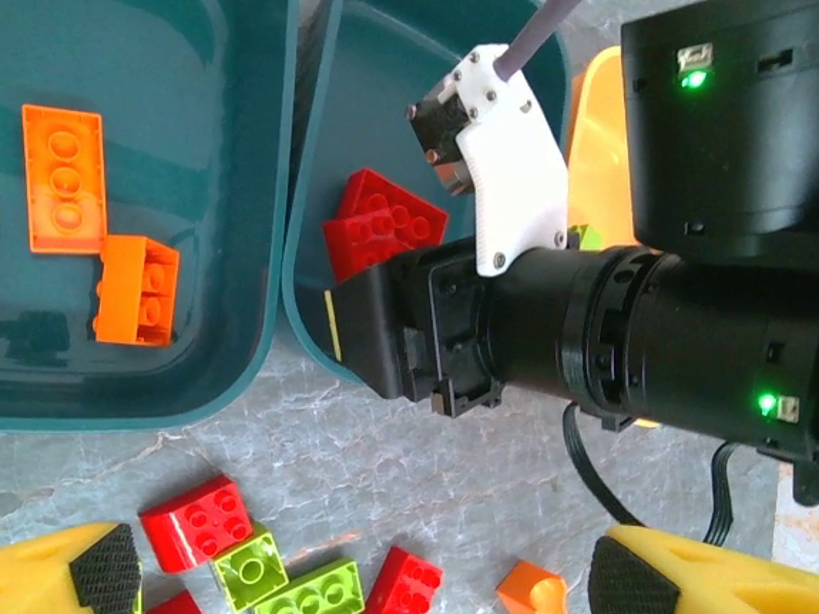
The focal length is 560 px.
Input: Along the image's horizontal axis, which side of the lime rectangular brick at [316, 601] do the jaws fall on?
Output: right
Input: Is advancing the gripper 20 cm too little to take its fingertips up to the lime rectangular brick at [316, 601]?
Output: no
Input: Is the red lego at [200, 523] located left or right of the gripper in the camera view?
Output: left
